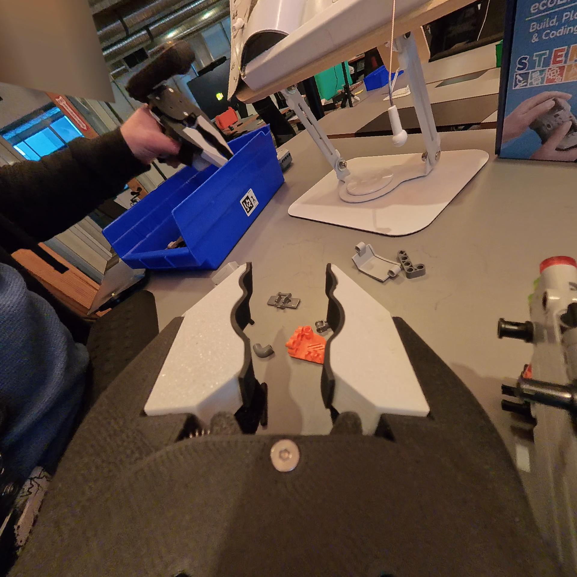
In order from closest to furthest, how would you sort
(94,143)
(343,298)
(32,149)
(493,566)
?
(493,566)
(343,298)
(94,143)
(32,149)

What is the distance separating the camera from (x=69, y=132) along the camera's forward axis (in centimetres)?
464.3

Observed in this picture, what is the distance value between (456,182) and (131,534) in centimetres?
34.5

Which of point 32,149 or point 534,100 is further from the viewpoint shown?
point 32,149

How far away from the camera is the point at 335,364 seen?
7.4 cm

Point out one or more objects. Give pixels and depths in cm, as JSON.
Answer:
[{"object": "blue box", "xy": [540, 78], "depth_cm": 20.3}, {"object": "dark beam", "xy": [410, 268], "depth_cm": 20.8}, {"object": "light grey panel", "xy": [373, 261], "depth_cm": 24.0}, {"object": "bin", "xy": [212, 218], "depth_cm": 34.7}, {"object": "partly built model", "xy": [555, 343], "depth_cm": 6.6}]

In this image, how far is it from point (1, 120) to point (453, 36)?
658.8 cm

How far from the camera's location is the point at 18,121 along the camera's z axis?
4.201 metres

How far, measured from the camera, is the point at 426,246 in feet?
0.741

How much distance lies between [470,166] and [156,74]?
446mm

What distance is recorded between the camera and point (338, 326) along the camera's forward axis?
0.097m

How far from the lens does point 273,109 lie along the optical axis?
219.4 centimetres

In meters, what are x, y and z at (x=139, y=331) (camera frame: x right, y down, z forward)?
(-0.187, 0.054, 0.305)

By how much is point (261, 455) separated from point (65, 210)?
1.937 ft

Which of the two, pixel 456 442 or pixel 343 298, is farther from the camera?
pixel 343 298

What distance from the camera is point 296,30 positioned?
0.211 meters

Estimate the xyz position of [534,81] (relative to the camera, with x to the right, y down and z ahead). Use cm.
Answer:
(21.0, -17.7, 20.7)

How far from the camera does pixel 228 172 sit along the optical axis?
0.363m
